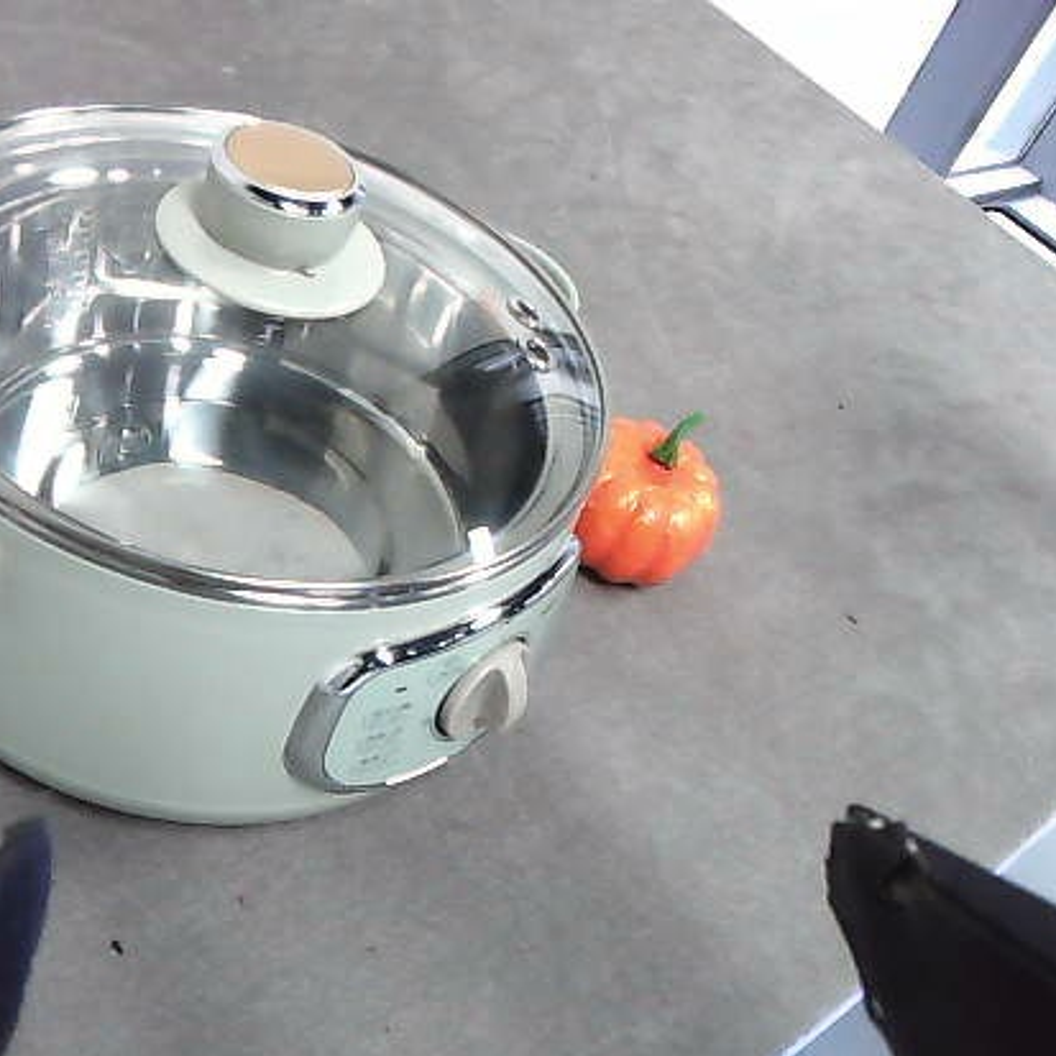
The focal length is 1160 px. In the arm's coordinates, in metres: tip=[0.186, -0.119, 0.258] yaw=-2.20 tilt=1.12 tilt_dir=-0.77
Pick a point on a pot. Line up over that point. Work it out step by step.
Pot: pixel (121, 640)
Spot straight below the gripper: below the picture
Error right in the picture ≈ -0.053 m
Error up in the picture ≈ 0.144 m
Picture right, in the arm's axes = (cos(yaw), sin(yaw)) = (cos(-2.20), sin(-2.20)) = (-0.589, -0.808)
Picture up, in the arm's axes = (-sin(yaw), cos(yaw)) = (0.808, -0.589)
Move = error right × picture right + error up × picture up = -0.053 × (-0.589, -0.808) + 0.144 × (0.808, -0.589) = (0.148, -0.042) m
Target = tip + move = (0.186, -0.119) + (0.148, -0.042) = (0.334, -0.161) m
Length of the move = √(0.148² + (-0.042)²) = 0.154 m
Lined up already (within 0.02 m)? 0.154 ≥ 0.02, so no
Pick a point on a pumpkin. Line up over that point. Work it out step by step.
Pumpkin: pixel (648, 504)
Spot straight below the gripper: below the picture
Error right in the picture ≈ 0.151 m
Error up in the picture ≈ 0.319 m
Picture right, in the arm's axes = (cos(yaw), sin(yaw)) = (cos(-2.20), sin(-2.20)) = (-0.589, -0.808)
Picture up, in the arm's axes = (-sin(yaw), cos(yaw)) = (0.808, -0.589)
Move = error right × picture right + error up × picture up = 0.151 × (-0.589, -0.808) + 0.319 × (0.808, -0.589) = (0.169, -0.310) m
Target = tip + move = (0.186, -0.119) + (0.169, -0.310) = (0.355, -0.429) m
Length of the move = √(0.169² + (-0.310)²) = 0.353 m
Lined up already (within 0.02 m)? 0.353 ≥ 0.02, so no
